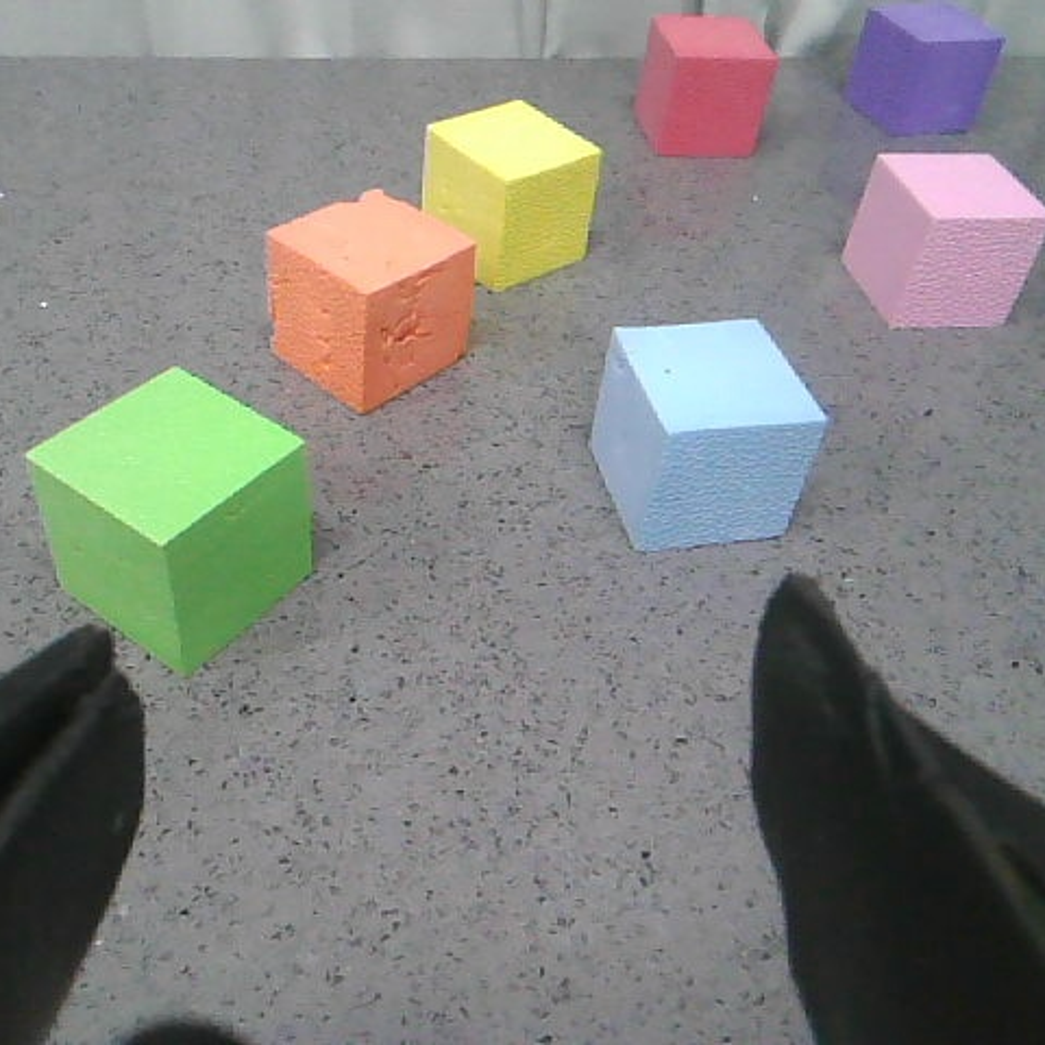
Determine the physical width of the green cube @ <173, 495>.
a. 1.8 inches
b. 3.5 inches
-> b.
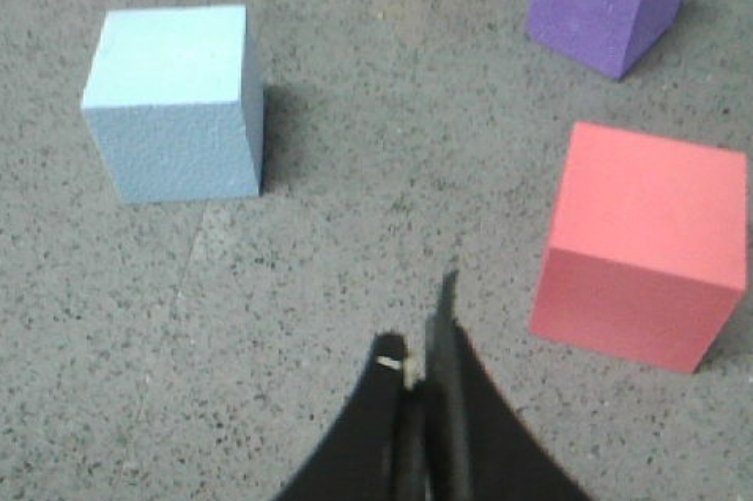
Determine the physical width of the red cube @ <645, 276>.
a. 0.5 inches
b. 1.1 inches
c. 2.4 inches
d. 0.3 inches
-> c.
